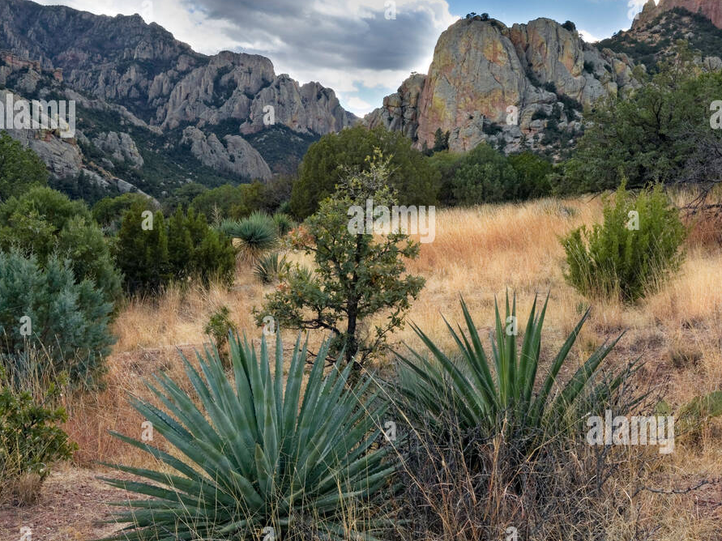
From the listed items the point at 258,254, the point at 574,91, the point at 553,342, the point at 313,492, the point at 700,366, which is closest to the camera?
the point at 313,492

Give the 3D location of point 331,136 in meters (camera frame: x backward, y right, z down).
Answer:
(-24.09, -1.22, -5.59)

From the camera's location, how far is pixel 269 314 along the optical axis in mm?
5769

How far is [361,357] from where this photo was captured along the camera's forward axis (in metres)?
5.47

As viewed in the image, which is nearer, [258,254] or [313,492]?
[313,492]

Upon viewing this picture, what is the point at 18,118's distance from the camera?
22345mm

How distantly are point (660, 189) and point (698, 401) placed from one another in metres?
4.89

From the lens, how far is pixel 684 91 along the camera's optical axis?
14.2 meters

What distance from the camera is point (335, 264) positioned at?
5701 mm

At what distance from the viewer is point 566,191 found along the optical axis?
17.6m

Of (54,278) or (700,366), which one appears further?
(54,278)

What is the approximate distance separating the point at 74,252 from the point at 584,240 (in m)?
7.66

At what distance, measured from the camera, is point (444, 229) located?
1255 cm

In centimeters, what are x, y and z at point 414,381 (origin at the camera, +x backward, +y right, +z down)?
(-345, 32, 66)

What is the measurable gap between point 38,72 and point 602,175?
70.7m

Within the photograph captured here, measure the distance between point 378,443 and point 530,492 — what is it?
81 centimetres

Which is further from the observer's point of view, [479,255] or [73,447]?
[479,255]

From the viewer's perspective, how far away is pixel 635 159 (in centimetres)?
1357

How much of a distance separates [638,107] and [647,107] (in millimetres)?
217

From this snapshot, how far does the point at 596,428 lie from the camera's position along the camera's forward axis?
127 inches

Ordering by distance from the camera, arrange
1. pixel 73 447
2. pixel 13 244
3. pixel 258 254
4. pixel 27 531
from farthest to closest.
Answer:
pixel 258 254 > pixel 13 244 > pixel 73 447 > pixel 27 531

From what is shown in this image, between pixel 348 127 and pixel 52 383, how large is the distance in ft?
72.0

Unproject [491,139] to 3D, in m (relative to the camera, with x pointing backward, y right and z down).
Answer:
(-69.13, 15.88, -15.89)
